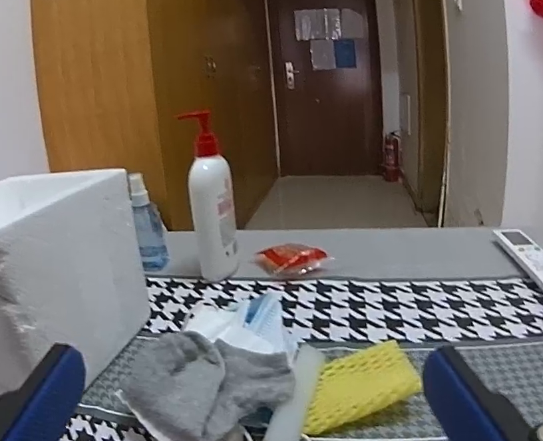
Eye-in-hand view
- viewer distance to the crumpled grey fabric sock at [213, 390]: 0.246 m.
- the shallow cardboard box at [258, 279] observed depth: Can't see any shallow cardboard box.
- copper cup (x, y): Not visible.
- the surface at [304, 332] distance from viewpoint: 0.379 m.
